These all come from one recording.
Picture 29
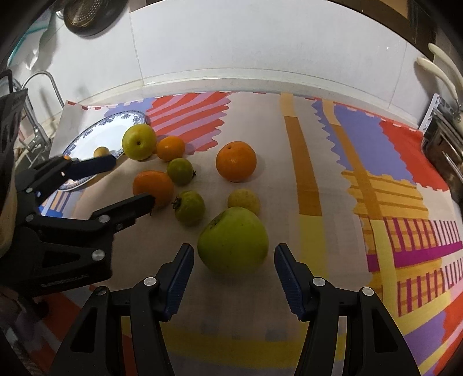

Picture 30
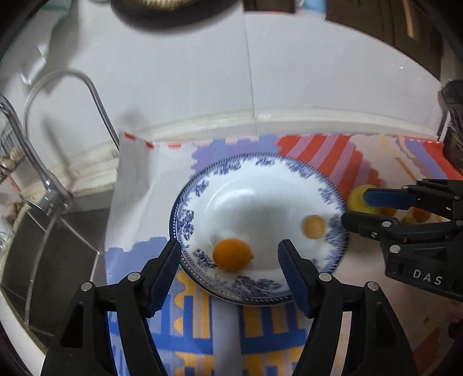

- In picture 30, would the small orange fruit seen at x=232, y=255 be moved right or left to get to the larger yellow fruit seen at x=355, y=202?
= right
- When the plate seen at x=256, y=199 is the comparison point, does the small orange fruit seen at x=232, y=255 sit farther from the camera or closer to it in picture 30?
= closer
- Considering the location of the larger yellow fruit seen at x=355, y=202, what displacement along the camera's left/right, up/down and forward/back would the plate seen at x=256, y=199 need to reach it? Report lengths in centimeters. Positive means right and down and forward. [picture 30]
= (11.2, 0.4, -5.9)
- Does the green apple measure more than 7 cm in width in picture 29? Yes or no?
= No
